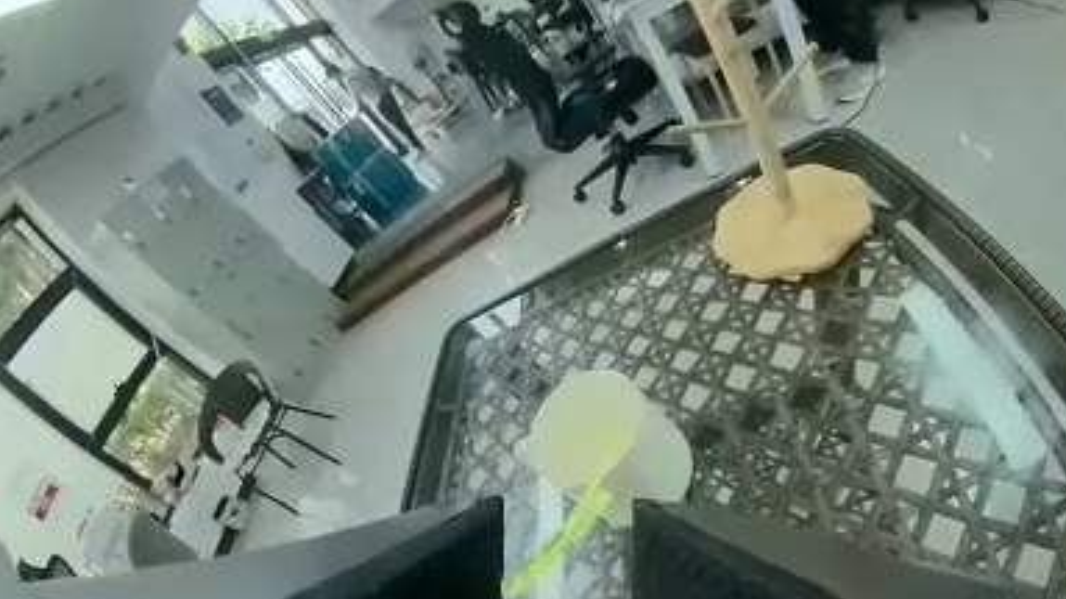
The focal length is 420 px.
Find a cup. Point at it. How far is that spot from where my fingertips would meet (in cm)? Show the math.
Where the fingertips would meet: pixel (549, 498), depth ≈ 10.7 cm
Cup: pixel (594, 422), depth ≈ 25.1 cm
Forward = object depth - fingertip depth = 25.1 - 10.7 = 14.4 cm
Right of the fingertips ≈ 1.8 cm
Down from the fingertips ≈ 2.1 cm
Distance = √(forward² + right² + down²) = √(14.4² + 1.8² + 2.1²) = 14.7 cm
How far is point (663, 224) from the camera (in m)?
0.504
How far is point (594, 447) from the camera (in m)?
0.240
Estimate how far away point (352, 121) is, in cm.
326.4
